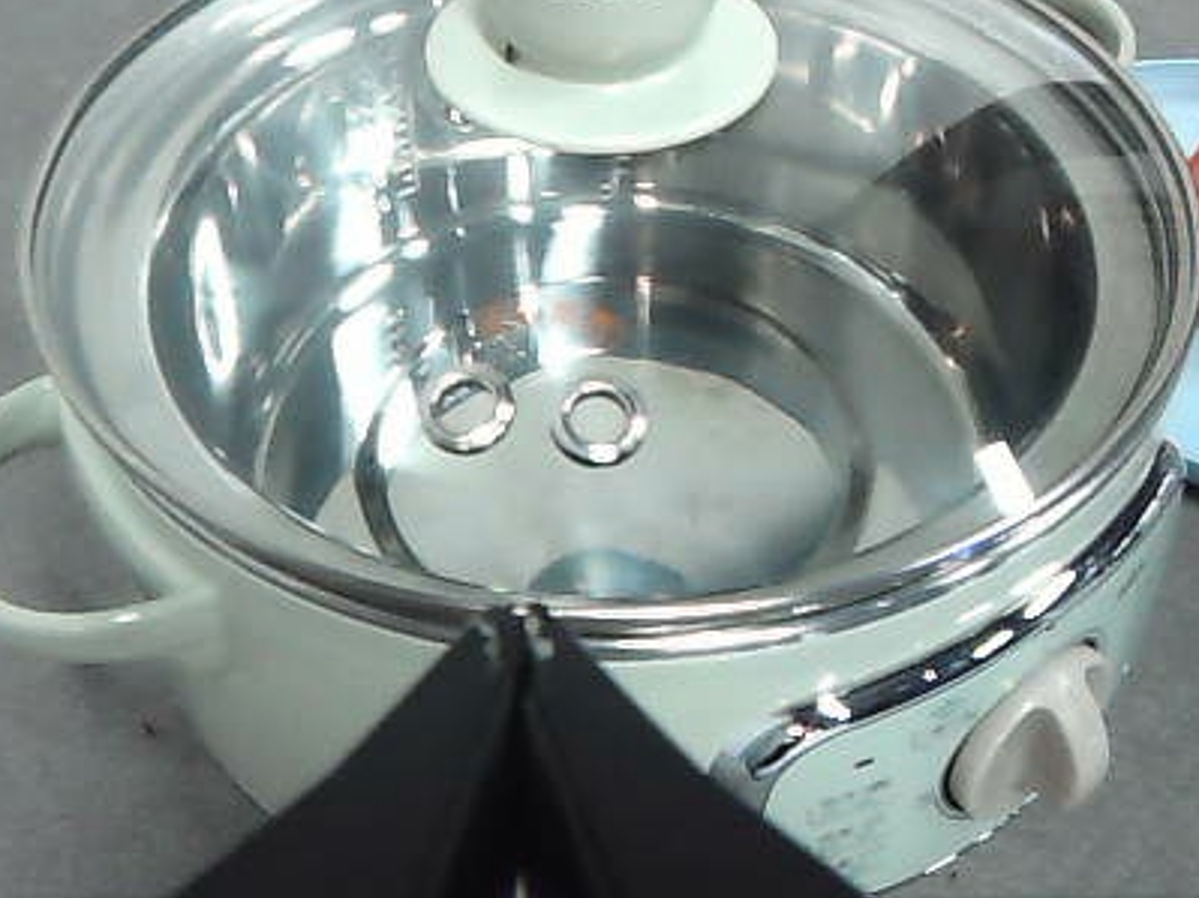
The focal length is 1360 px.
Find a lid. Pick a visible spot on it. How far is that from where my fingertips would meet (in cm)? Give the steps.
Where the fingertips would meet: pixel (514, 649), depth ≈ 13.3 cm
Lid: pixel (443, 274), depth ≈ 35.0 cm
Ahead = object depth - fingertip depth = 35.0 - 13.3 = 21.7 cm
Right of the fingertips ≈ -1.8 cm
Down from the fingertips ≈ -5.3 cm
Straight-line distance = √(ahead² + right² + down²) = √(21.7² + (-1.8)² + (-5.3)²) = 22.4 cm
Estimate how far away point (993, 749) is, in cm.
24.4
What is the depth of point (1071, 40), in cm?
31.3
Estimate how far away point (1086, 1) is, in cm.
36.1
